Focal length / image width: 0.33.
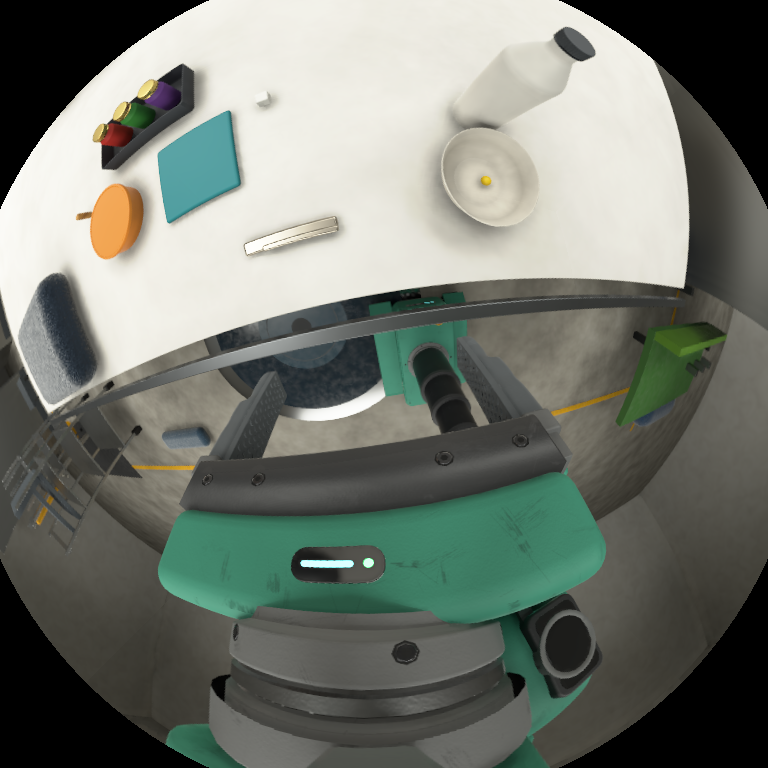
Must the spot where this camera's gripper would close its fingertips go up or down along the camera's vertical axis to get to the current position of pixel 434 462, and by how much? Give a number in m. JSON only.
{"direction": "down", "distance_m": 0.029}

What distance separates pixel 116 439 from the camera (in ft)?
4.238

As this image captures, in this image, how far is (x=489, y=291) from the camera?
4.006 feet

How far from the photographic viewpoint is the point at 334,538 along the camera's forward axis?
1.76 inches

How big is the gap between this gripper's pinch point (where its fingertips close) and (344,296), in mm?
341

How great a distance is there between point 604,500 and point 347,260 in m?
6.123

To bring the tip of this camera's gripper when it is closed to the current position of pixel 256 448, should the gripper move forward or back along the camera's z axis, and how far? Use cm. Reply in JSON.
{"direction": "back", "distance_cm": 4.1}

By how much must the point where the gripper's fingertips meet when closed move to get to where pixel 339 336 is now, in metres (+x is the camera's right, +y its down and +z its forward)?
(-0.073, -0.079, 0.315)

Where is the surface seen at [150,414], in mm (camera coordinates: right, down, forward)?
(-1971, 257, 1495)

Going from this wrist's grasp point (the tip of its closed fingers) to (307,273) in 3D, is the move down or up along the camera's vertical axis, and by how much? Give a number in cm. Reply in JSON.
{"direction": "up", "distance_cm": 19.1}

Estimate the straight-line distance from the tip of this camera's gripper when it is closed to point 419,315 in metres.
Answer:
0.334

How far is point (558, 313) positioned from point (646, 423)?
1.840 metres

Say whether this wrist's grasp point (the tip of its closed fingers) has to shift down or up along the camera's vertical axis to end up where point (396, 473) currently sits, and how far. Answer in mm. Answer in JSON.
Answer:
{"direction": "down", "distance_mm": 31}

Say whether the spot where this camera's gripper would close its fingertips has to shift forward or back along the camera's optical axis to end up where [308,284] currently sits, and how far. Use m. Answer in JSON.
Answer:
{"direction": "forward", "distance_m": 0.279}

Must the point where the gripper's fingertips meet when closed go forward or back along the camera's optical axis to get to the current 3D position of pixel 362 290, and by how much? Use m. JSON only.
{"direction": "forward", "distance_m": 0.295}

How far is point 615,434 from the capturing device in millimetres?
2133

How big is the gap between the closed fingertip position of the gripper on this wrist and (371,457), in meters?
0.094

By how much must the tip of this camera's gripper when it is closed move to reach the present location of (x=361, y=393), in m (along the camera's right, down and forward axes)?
(-0.124, 0.067, 1.369)

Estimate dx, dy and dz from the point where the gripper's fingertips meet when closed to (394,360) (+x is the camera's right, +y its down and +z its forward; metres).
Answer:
(0.063, -0.108, 1.115)

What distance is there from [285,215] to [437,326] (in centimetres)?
82.1
